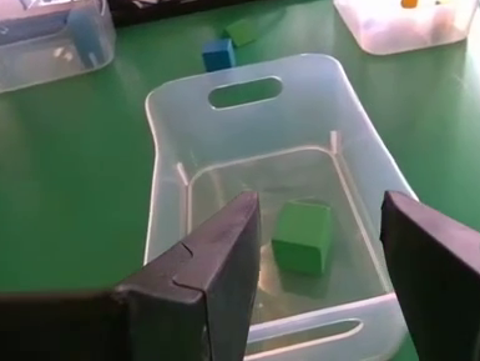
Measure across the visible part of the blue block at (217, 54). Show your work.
Actual size ≈ 3.4 cm
Edge pixels: (203, 57), (234, 52)
Apparent size = √((234 − 203)² + (57 − 52)²) = 31 px
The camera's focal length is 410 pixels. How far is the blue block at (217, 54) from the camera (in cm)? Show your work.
Distance = focal length × actual size / apparent size = 410 × 3.4 / 31 = 45.0 cm
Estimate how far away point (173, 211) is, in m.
0.28
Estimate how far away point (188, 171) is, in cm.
32.3
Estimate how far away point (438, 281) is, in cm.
7.4
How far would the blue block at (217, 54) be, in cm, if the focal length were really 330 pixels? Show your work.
Distance = focal length × actual size / apparent size = 330 × 3.4 / 31 = 36.2 cm
